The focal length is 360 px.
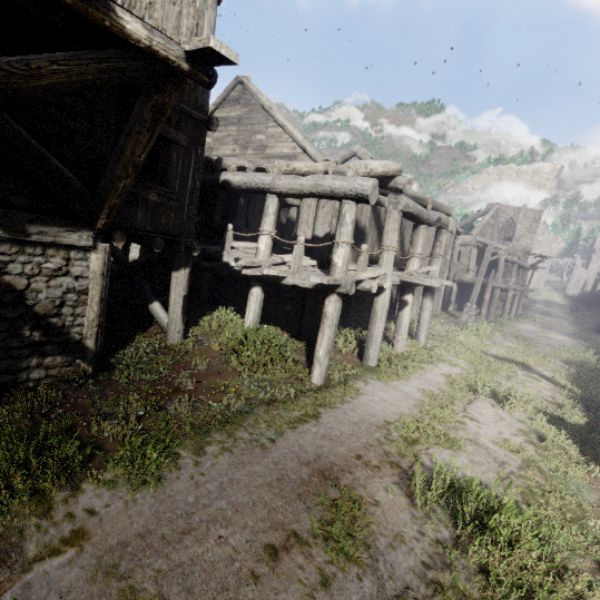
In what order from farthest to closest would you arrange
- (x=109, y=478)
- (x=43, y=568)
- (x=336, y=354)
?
(x=336, y=354) → (x=109, y=478) → (x=43, y=568)

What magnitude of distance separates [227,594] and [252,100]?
1394 centimetres

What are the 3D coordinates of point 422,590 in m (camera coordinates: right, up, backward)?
(1.29, -3.08, -3.87)

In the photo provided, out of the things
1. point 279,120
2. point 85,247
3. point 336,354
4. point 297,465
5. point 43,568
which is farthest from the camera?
point 279,120

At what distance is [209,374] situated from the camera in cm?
791

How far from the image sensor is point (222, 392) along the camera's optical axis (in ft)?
23.9

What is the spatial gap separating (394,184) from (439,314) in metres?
14.3

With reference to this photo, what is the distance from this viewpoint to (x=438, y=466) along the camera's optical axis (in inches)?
217

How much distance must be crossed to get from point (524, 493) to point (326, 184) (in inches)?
278

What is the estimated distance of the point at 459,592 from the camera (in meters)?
3.95

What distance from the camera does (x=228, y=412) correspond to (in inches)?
261

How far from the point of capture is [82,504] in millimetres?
4000

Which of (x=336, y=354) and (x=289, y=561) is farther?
(x=336, y=354)

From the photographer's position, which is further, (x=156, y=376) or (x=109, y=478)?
(x=156, y=376)

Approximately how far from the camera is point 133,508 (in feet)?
13.3

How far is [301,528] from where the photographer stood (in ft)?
14.1

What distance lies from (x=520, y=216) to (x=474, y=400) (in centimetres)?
4282

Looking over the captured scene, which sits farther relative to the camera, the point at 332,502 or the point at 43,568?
the point at 332,502

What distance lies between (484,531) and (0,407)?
707cm

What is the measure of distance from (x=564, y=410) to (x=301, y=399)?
7421mm

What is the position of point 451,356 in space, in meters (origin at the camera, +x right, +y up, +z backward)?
(5.27, -1.98, -12.80)

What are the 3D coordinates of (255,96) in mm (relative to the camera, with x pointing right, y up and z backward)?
(-1635, 7358, -12753)

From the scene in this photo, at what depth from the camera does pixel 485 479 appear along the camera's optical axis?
19.4ft
